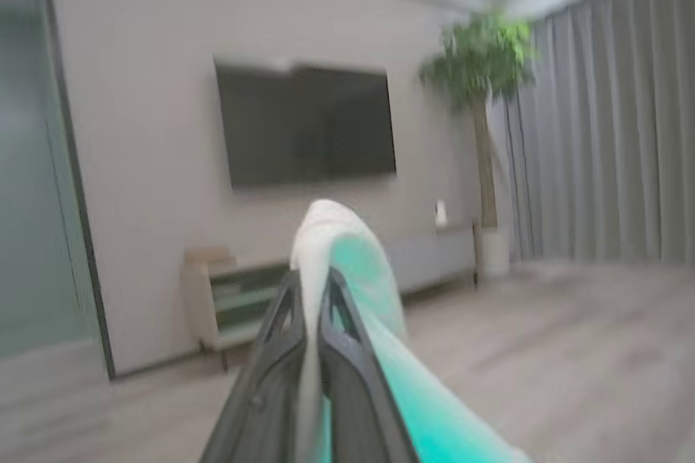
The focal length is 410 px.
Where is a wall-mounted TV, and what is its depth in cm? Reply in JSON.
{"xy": [305, 115], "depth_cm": 240.3}
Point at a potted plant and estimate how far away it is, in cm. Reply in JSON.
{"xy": [477, 71], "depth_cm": 284.1}
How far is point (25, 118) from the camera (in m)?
2.77
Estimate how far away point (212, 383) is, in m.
1.88
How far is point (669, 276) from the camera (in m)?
2.45
